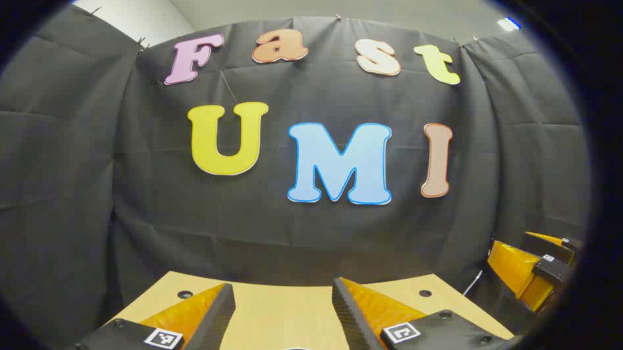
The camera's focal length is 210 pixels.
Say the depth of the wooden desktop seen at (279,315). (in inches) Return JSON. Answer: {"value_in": 22.4}
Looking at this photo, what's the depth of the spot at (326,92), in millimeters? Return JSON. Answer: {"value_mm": 851}
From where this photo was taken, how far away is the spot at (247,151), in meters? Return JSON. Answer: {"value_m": 0.793}
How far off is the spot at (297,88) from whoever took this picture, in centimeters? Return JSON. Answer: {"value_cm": 83.4}
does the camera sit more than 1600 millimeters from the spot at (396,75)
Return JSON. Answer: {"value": false}
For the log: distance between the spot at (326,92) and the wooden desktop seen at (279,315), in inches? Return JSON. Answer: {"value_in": 40.4}
